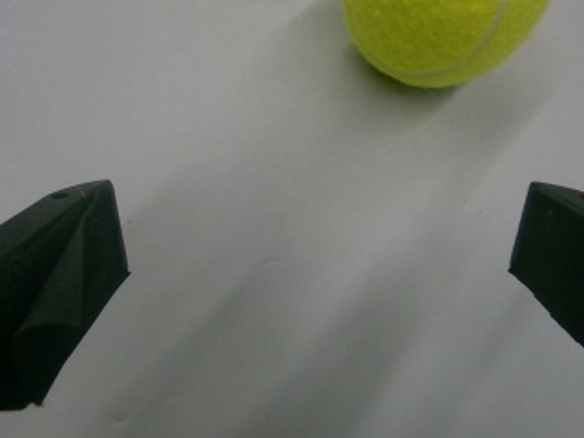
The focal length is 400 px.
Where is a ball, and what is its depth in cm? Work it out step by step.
Location: (431, 41)
Opposite edges: (354, 43), (519, 43)
Span in pixels = 519 - 354 = 165 px
Actual span ~ 5.3 cm
Distance = focal length * actual span / span in pixels = 400 * 5.3 / 165 = 12.8 cm
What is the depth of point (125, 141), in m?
0.144
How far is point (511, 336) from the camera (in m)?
0.125
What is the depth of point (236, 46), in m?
0.160
